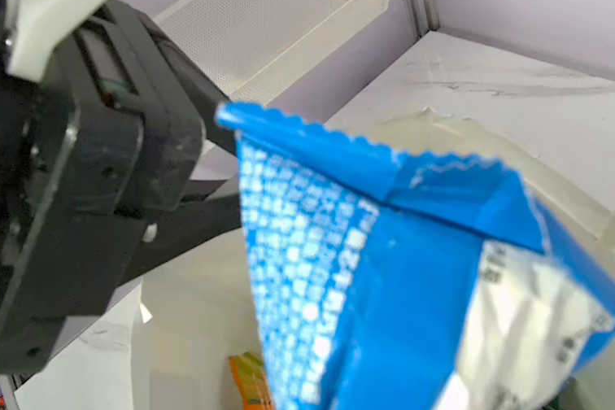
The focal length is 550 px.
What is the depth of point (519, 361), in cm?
6.9
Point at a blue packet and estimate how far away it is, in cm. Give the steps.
Pixel: (372, 307)
Edges: (271, 400), (610, 340)
Size in pixels = sqrt((610 - 271)^2 + (400 - 340)^2) = 344 px
True size ≈ 4.5 cm
Distance from the camera = focal length * true size / size in pixels = 550 * 4.5 / 344 = 7.2 cm
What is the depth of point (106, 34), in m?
0.135
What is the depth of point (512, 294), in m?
0.069
